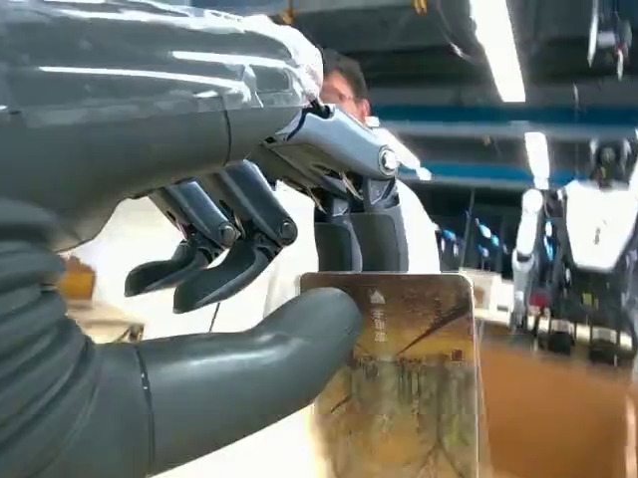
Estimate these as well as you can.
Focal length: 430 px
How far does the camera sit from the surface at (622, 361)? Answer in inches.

61.6 inches

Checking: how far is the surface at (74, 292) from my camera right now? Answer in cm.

91.3 centimetres

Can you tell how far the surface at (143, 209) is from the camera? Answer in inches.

33.6 inches

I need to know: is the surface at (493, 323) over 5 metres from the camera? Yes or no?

No

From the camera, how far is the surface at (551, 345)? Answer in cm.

173.4 centimetres

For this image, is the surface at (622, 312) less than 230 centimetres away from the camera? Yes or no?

Yes

